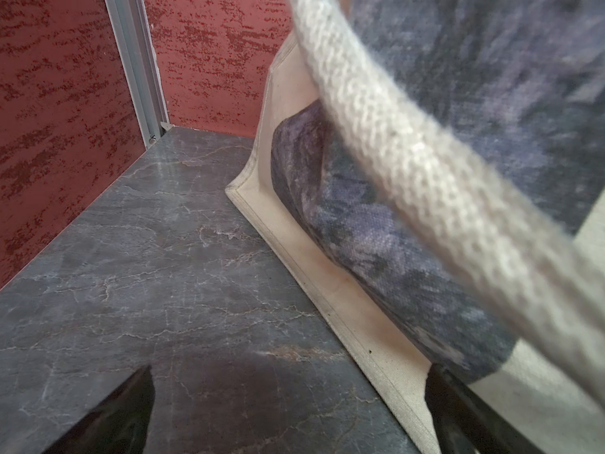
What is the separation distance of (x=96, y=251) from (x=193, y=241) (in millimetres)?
85

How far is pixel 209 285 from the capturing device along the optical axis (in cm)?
23.1

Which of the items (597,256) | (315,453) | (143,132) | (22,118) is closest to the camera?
(597,256)

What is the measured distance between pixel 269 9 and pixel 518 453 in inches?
16.68

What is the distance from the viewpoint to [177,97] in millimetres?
427

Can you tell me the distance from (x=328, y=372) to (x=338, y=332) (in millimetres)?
29

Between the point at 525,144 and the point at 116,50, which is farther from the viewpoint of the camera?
the point at 116,50

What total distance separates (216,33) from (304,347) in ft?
1.268

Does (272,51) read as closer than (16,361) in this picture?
No

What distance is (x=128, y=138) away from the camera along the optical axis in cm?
40.6

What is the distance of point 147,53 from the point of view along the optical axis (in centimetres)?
38.0

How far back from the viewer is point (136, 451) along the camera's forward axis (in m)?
0.082

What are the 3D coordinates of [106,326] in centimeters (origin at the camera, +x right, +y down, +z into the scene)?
(-14.6, 6.9, 19.6)

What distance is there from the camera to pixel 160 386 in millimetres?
173

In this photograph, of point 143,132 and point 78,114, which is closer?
point 78,114

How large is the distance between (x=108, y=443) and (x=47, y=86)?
1.158ft

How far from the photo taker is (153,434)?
0.511 ft

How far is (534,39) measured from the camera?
7.3 centimetres

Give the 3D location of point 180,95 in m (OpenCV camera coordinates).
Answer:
(-0.195, -0.196, 0.424)

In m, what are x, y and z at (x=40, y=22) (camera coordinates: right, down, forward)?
(-0.261, -0.190, 0.256)

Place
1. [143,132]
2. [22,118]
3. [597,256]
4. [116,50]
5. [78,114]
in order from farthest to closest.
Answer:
1. [143,132]
2. [116,50]
3. [78,114]
4. [22,118]
5. [597,256]

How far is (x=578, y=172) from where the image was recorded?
78 mm
